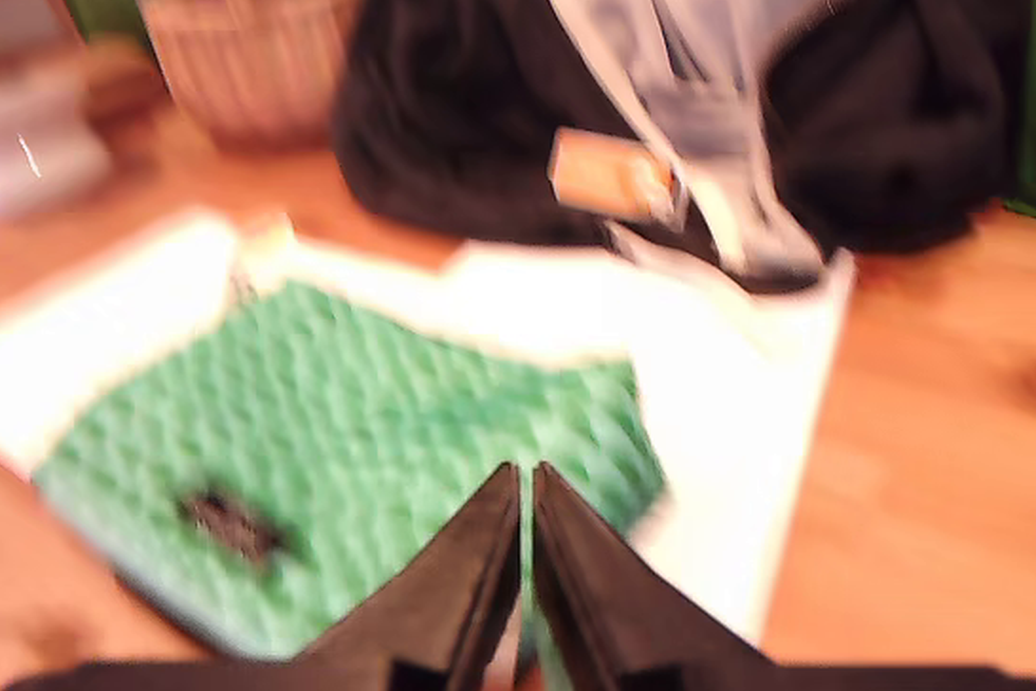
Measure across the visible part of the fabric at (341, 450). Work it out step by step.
Actual size ~ 16.7 cm
Endpoints: (93, 544), (549, 372)
Size in the image = sqrt((549 - 93)**2 + (544 - 372)**2) = 487 px
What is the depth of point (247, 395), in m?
0.336
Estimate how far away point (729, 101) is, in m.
0.495
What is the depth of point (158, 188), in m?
0.669
